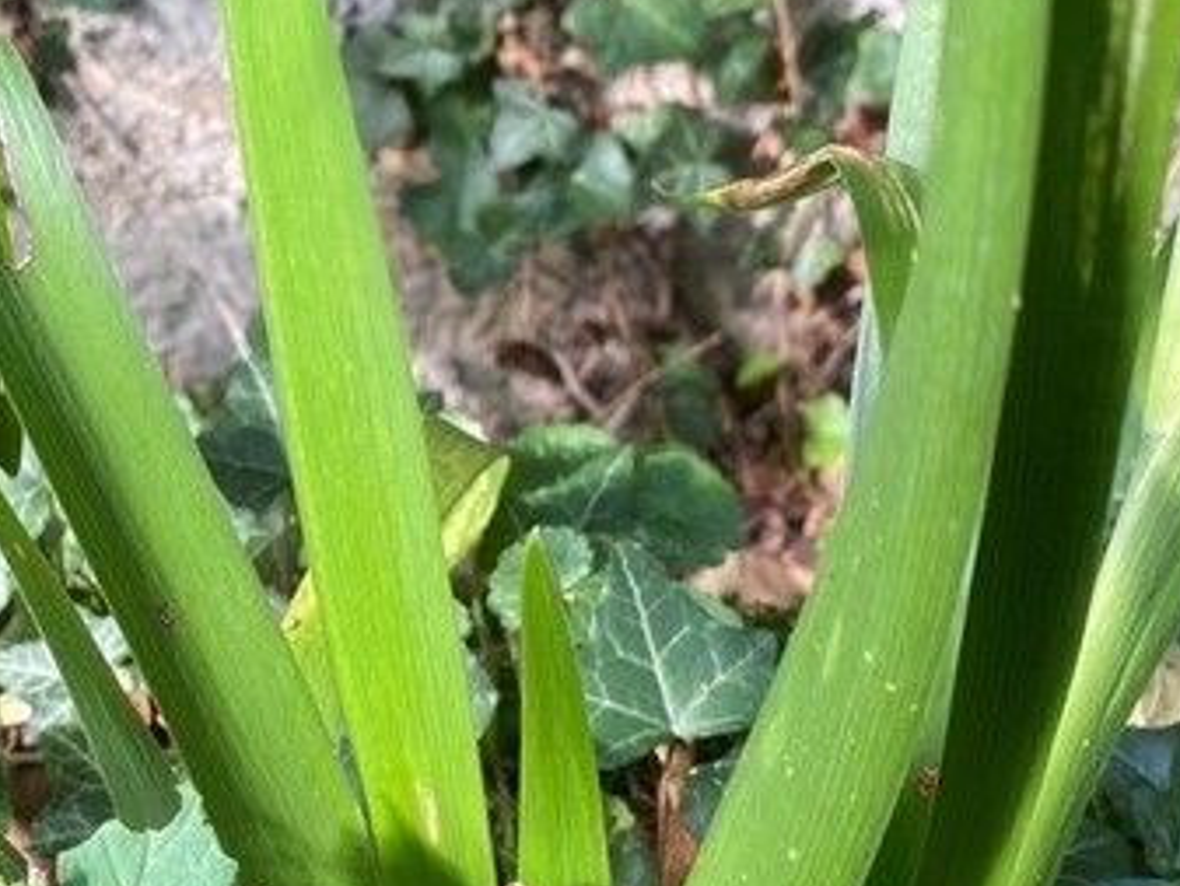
Determine the distance from the broad heart-shaped leaf at pixel [625, 495] to the long strap-shaped leaf at pixel [243, 751]. No need to be exact.
343 millimetres
Can you tell how far the long strap-shaped leaf at pixel [243, 751] is from the camera? No need to be exact.
647 millimetres
does the broad heart-shaped leaf at pixel [625, 495] exceed 400 millimetres in distance from the camera
Answer yes or no.
Yes
Between the spot at [152, 169] and the spot at [971, 369], which is nearer the lens?
The spot at [971, 369]
distance from camera to the spot at [681, 22]? No need to be exact.
1298 millimetres
What's the range from the camera to the spot at [929, 873]? No need to be exact.
656 millimetres
